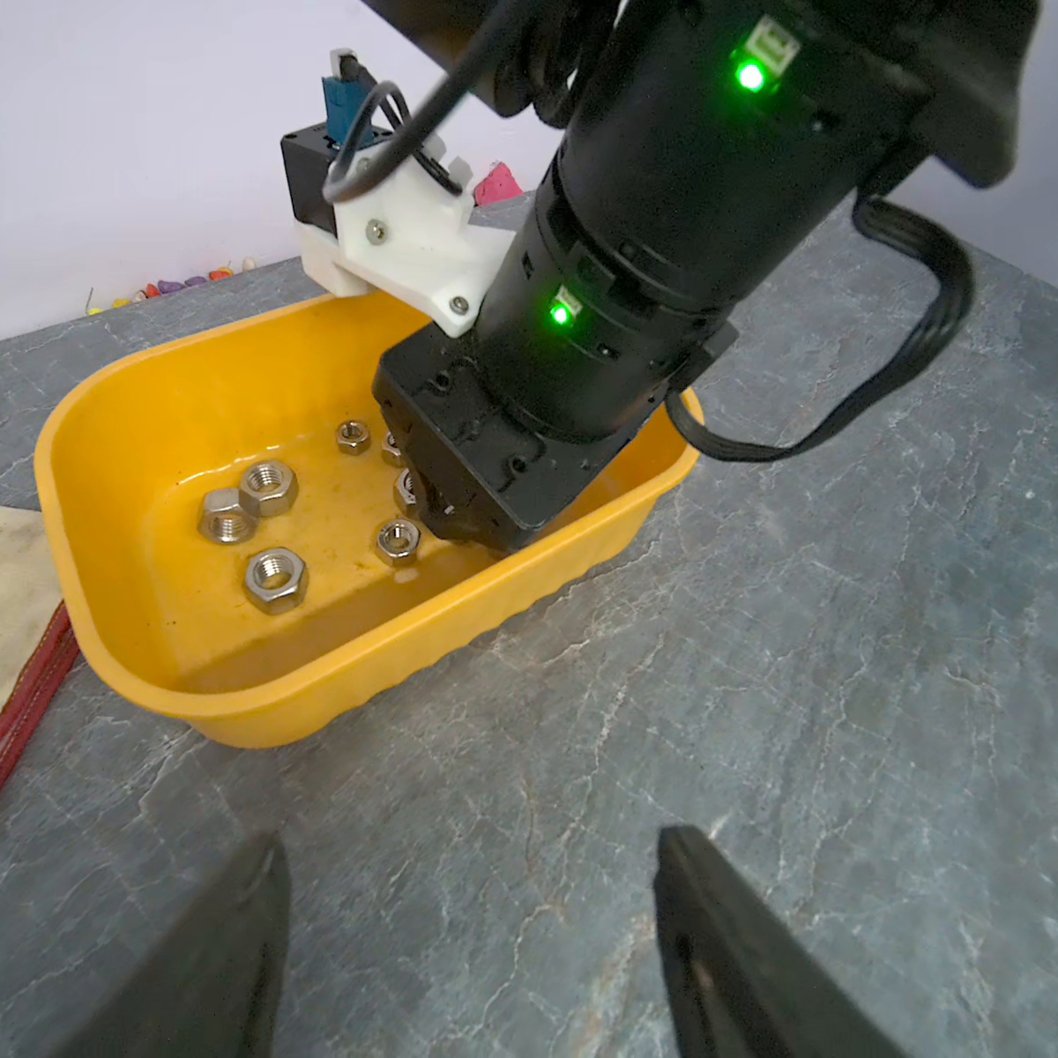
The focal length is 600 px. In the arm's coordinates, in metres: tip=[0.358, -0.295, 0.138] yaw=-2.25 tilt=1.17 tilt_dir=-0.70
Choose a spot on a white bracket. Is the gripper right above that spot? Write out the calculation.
White bracket: pixel (409, 247)
Where the gripper would land: (444, 959)
Offset right in the picture ≈ -0.018 m
Offset up in the picture ≈ 0.150 m
Picture right, in the arm's axes = (cos(yaw), sin(yaw)) = (cos(-2.25), sin(-2.25)) = (-0.628, -0.778)
Picture up, in the arm's axes = (-sin(yaw), cos(yaw)) = (0.778, -0.628)
Move = offset right * picture right + offset up * picture up = -0.018 * (-0.628, -0.778) + 0.150 * (0.778, -0.628) = (0.128, -0.080) m
Goal = tip + move = (0.358, -0.295) + (0.128, -0.080) = (0.486, -0.375) m
Length of the move = sqrt(0.128^2 + (-0.080)^2) = 0.151 m
Lined up (within 0.02 m)? 0.151 >= 0.02, so no
